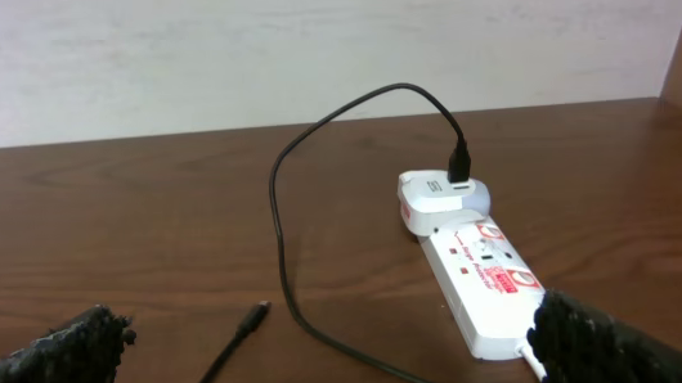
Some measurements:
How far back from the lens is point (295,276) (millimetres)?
Point (295,276) sits about 345 mm away.
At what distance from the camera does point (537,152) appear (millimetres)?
521 mm or so.
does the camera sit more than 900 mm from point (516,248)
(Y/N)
N
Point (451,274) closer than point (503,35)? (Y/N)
Y
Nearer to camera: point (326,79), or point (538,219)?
Should be point (538,219).
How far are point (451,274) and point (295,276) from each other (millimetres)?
Looks like 123 mm.
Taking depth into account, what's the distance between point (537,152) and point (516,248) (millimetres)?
Around 198 mm, point to point.
